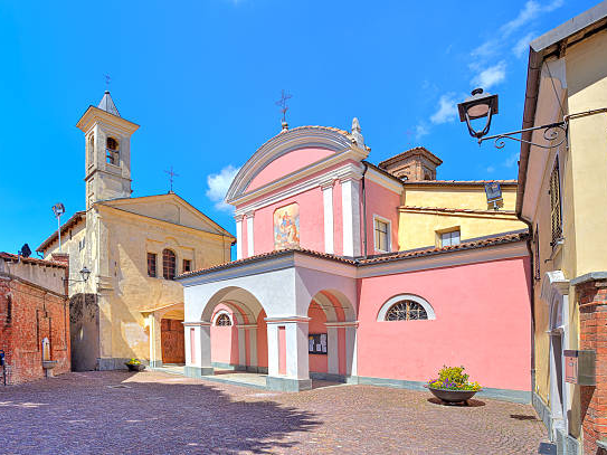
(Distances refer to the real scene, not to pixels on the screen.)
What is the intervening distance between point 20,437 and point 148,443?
6.75 ft

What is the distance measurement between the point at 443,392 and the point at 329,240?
7117 millimetres

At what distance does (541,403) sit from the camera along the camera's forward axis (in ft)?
27.7

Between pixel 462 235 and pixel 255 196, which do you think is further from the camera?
pixel 255 196

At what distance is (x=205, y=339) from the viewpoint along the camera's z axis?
15837 mm

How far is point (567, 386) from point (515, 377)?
5.83 meters

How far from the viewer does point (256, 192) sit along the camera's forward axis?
18867 millimetres

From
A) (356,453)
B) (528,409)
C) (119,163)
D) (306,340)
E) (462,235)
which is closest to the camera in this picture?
(356,453)

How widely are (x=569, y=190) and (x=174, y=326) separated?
20.5 m

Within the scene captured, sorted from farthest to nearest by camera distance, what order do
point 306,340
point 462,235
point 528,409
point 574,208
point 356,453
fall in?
1. point 462,235
2. point 306,340
3. point 528,409
4. point 356,453
5. point 574,208

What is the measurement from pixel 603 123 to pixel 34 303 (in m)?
16.3

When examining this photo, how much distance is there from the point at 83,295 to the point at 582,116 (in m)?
20.7

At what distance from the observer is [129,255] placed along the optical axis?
21107 millimetres

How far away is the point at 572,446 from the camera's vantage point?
481 centimetres

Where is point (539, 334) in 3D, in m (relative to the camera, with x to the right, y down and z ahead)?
(4.87, 2.22, 9.11)

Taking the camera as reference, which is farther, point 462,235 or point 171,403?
point 462,235

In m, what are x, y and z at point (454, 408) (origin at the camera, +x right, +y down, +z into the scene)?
(3.26, 3.92, 9.53)

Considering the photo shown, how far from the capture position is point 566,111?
4899 millimetres

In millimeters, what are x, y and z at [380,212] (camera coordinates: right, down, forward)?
(2924, -552, 16700)

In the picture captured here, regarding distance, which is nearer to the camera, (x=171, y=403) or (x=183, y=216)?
(x=171, y=403)

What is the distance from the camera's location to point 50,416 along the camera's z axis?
338 inches

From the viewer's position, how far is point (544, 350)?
806cm

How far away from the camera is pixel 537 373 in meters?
9.57
